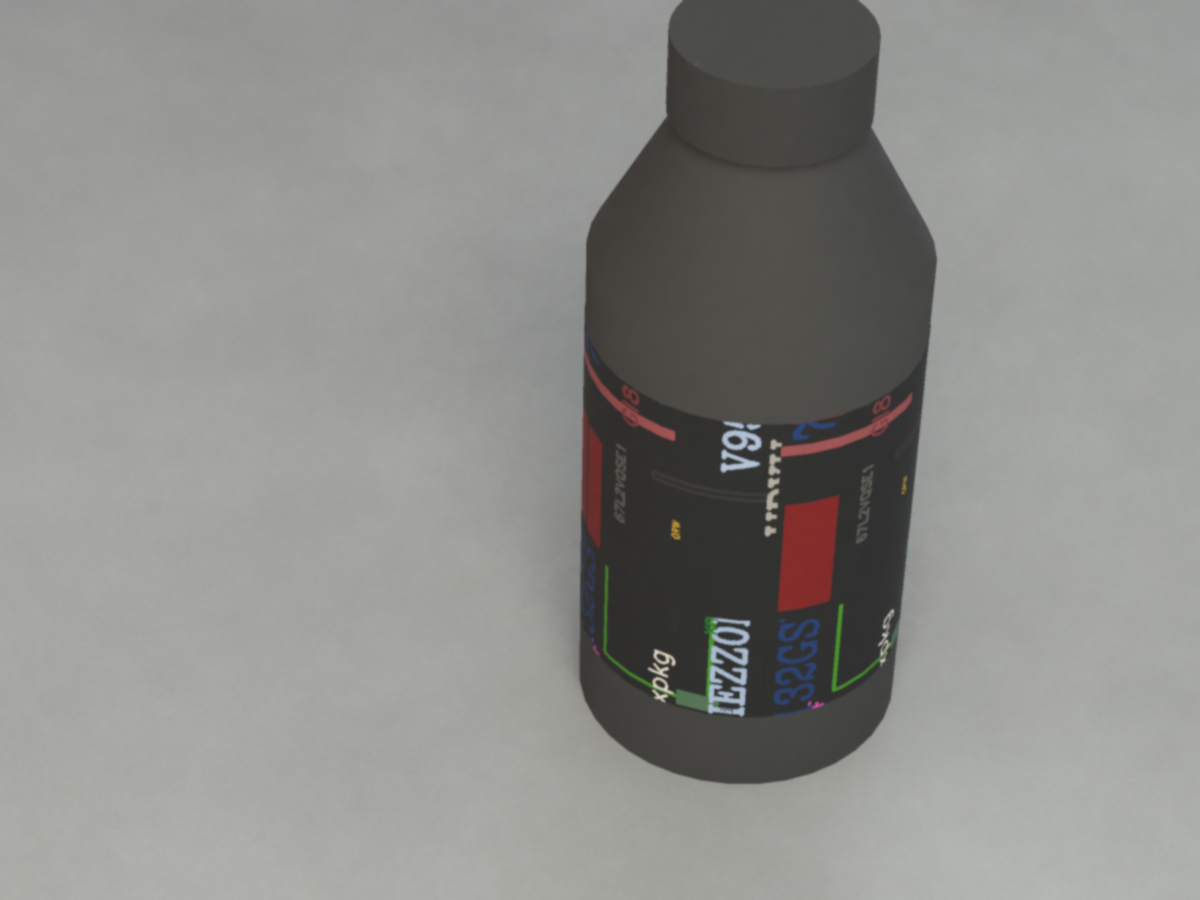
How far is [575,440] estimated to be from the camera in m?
0.565

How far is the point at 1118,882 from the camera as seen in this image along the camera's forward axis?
48.4cm

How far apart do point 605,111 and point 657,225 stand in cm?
20.5

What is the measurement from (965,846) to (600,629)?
0.067m

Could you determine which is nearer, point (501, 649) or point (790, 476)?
point (790, 476)

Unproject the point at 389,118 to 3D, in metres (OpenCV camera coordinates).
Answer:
(-0.044, -0.069, 0.645)

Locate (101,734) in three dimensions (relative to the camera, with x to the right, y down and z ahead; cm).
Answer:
(-8.1, 4.6, 50.5)

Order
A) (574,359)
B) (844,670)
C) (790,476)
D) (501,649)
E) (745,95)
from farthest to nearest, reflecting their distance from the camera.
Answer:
1. (574,359)
2. (501,649)
3. (844,670)
4. (790,476)
5. (745,95)

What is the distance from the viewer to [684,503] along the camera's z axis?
0.464 meters

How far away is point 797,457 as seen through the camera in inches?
17.96

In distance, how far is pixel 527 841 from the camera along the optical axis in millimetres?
489

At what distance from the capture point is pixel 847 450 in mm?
459

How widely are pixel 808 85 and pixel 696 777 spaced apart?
0.125 m

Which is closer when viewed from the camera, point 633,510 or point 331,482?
point 633,510

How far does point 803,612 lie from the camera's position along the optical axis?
0.477 meters

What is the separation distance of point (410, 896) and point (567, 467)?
0.348ft

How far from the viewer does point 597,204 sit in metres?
0.623
